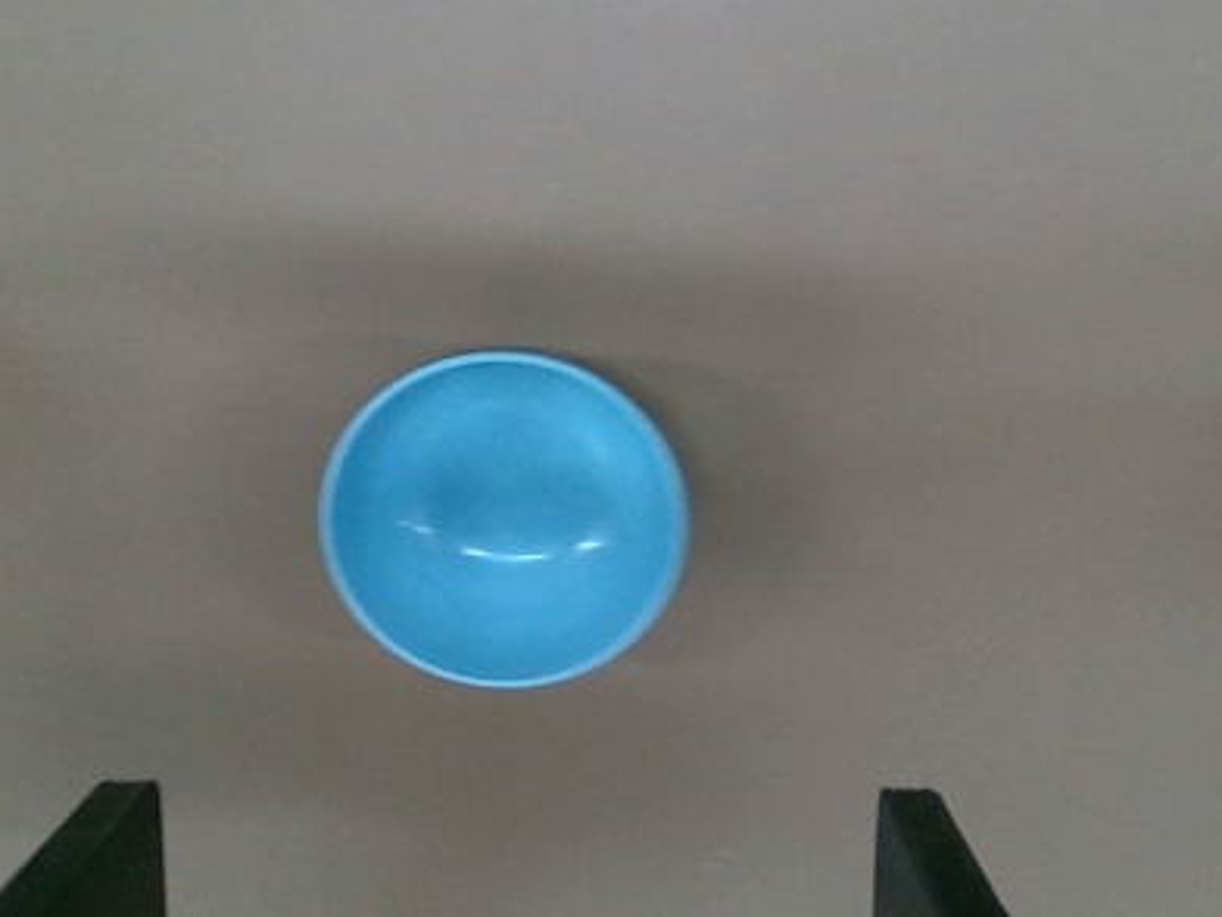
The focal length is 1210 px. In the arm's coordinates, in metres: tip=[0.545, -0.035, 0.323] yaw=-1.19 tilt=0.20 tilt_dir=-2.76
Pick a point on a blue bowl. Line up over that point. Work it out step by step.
Blue bowl: at (506, 513)
Spot straight below the gripper: (574, 277)
Offset right in the picture ≈ -0.030 m
Offset up in the picture ≈ -0.095 m
Picture right, in the arm's axes = (cos(yaw), sin(yaw)) = (cos(-1.19), sin(-1.19)) = (0.372, -0.928)
Picture up, in the arm's axes = (-sin(yaw), cos(yaw)) = (0.928, 0.372)
Move = offset right * picture right + offset up * picture up = -0.030 * (0.372, -0.928) + (-0.095) * (0.928, 0.372) = (-0.099, -0.008) m
Goal = tip + move = (0.545, -0.035) + (-0.099, -0.008) = (0.446, -0.043) m
Length of the move = sqrt((-0.099)^2 + (-0.008)^2) = 0.099 m
Lined up before moving (within 0.02 m)? 0.099 >= 0.02, so no
